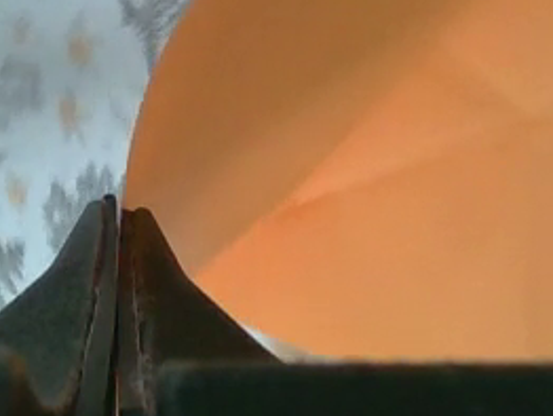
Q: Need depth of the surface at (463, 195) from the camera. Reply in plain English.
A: The distance between the lens and the surface at (463, 195) is 34.9 centimetres.
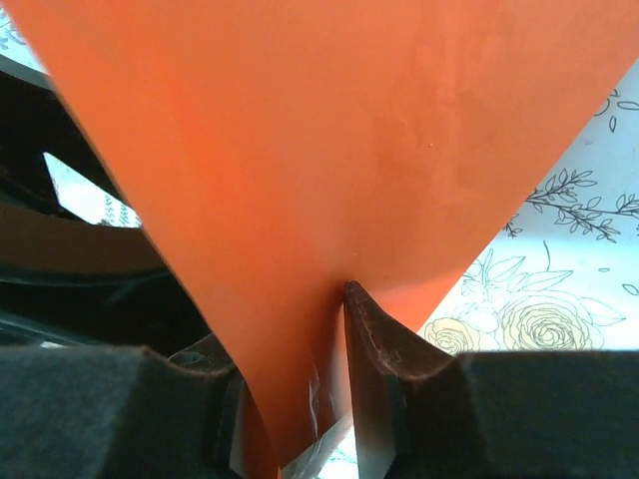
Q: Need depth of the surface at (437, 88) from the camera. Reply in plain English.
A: The distance between the lens and the surface at (437, 88) is 13.3 centimetres.
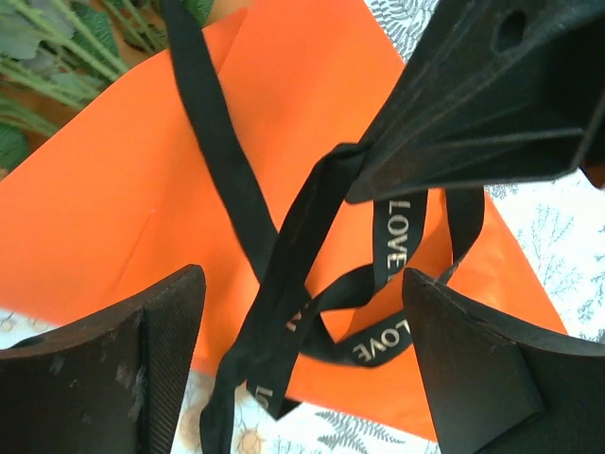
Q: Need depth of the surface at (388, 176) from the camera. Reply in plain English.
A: The distance between the lens and the surface at (388, 176) is 13.3 centimetres.
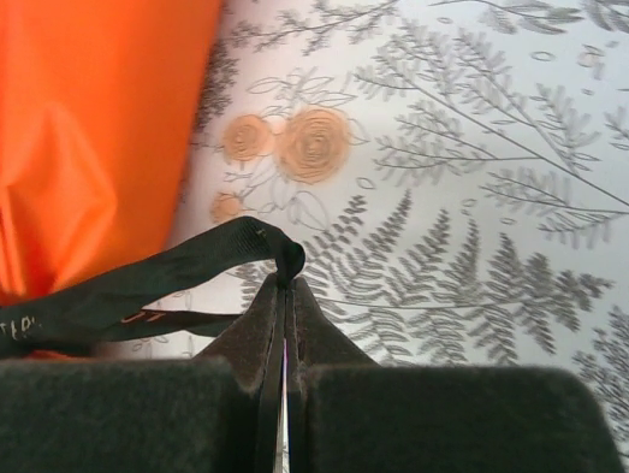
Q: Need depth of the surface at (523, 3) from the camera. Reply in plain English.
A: The distance between the lens and the surface at (523, 3) is 20.6 centimetres.
